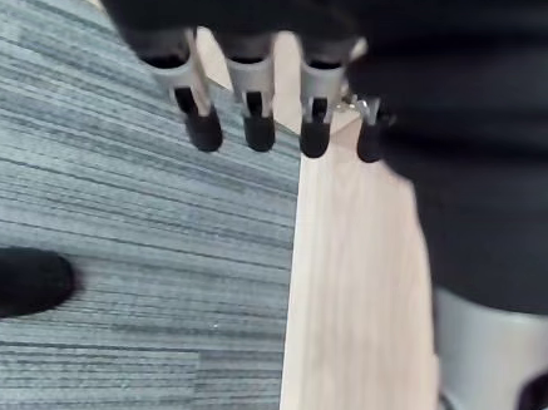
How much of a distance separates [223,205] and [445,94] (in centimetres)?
47.4

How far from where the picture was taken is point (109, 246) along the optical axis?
17.28 inches

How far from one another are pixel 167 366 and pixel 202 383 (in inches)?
1.86

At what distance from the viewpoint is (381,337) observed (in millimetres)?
514

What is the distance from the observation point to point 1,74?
43.4cm

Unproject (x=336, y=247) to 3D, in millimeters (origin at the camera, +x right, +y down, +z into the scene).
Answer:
(87, 59, 516)

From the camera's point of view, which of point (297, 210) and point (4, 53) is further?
point (297, 210)

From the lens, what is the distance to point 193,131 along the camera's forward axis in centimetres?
16.7

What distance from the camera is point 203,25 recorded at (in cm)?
7.7

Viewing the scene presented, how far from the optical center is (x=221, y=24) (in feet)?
0.243

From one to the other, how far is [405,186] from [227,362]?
36.9 cm

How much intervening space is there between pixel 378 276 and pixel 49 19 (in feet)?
1.675

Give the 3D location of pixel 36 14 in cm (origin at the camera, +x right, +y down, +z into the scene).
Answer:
(-25.9, -20.9, 46.4)

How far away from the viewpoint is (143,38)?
10.3 cm

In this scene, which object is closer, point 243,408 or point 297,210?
point 243,408

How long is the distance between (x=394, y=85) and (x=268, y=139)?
137mm

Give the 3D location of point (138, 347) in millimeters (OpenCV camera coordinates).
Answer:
(-149, 159, 427)

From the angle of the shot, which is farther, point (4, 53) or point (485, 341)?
point (4, 53)

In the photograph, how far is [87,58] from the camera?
47.6 cm

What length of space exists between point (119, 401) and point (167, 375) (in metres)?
0.052

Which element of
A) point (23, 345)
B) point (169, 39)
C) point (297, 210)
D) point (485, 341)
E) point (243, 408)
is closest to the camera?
point (485, 341)

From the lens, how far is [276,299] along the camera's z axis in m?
0.515

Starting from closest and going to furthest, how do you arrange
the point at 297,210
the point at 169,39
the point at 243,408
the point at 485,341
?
the point at 485,341 → the point at 169,39 → the point at 243,408 → the point at 297,210
